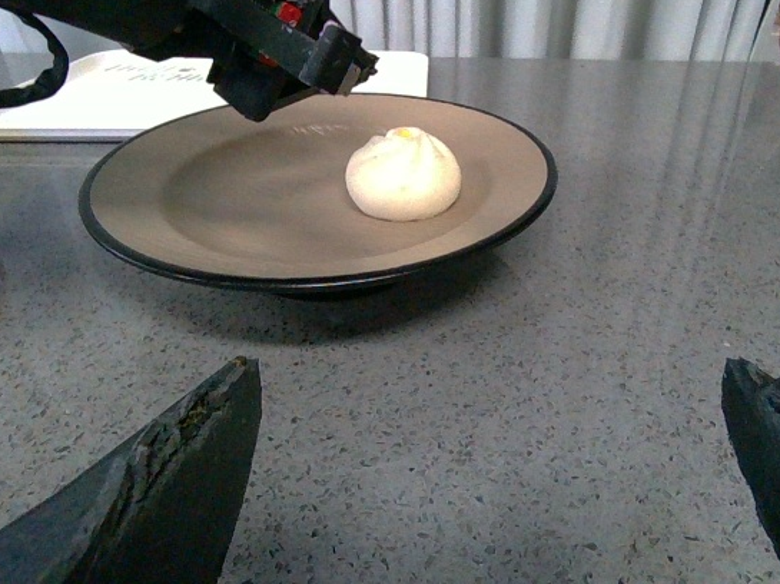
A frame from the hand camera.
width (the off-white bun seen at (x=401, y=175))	0.057 m.
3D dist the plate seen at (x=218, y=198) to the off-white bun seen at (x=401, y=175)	0.100 m.
